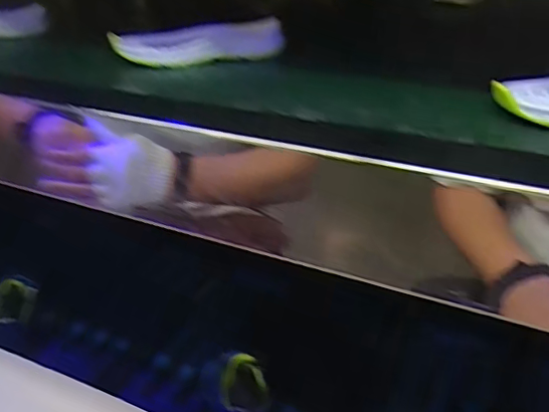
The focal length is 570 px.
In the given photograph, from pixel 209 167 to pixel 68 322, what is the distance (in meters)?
0.283

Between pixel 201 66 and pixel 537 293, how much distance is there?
414 mm

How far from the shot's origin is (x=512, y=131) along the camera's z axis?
14.23 inches

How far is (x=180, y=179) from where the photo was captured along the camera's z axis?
2.608 feet

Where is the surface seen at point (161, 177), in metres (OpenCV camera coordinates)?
(-0.155, -0.039, 0.782)

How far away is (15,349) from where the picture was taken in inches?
26.84

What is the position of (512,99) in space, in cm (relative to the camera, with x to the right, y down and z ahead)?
(15.5, -6.9, 37.2)

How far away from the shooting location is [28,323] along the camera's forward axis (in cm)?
71.5

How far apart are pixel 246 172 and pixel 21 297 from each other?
0.356m

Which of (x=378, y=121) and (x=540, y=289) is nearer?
(x=378, y=121)

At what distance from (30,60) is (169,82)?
0.801 ft

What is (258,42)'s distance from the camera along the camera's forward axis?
531 mm

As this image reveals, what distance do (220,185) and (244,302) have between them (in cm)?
18.3

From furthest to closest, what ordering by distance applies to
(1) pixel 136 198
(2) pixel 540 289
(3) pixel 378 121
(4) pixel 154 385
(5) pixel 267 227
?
1. (5) pixel 267 227
2. (1) pixel 136 198
3. (4) pixel 154 385
4. (2) pixel 540 289
5. (3) pixel 378 121

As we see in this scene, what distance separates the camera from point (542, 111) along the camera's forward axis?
36.3cm

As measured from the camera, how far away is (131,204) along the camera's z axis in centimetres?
74.0

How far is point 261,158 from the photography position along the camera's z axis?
0.875 m

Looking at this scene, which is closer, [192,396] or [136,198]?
[192,396]

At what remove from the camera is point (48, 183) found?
67.4cm

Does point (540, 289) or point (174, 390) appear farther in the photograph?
point (174, 390)

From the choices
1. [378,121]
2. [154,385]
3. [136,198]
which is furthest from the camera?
[136,198]

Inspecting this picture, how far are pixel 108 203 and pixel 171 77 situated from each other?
10.60 inches

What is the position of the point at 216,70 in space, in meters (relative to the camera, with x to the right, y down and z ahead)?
(-0.052, -0.122, 0.514)
